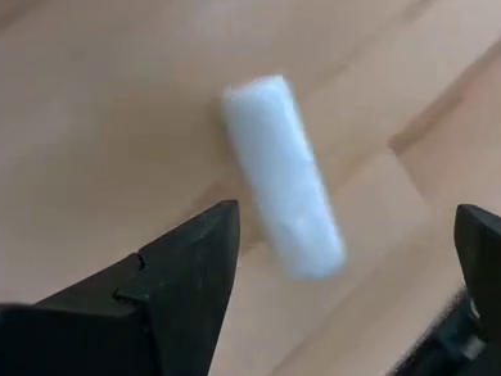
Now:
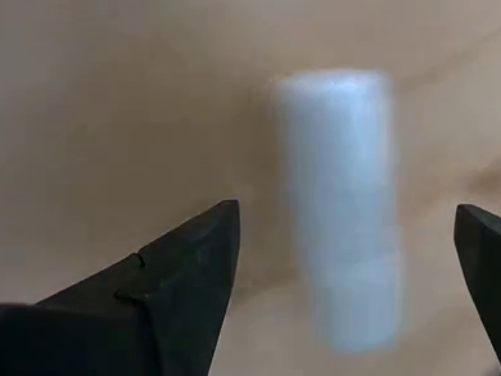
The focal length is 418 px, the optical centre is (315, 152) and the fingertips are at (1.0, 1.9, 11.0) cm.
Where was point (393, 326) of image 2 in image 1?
[341, 256]
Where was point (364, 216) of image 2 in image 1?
[309, 183]
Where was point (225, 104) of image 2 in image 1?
[190, 115]
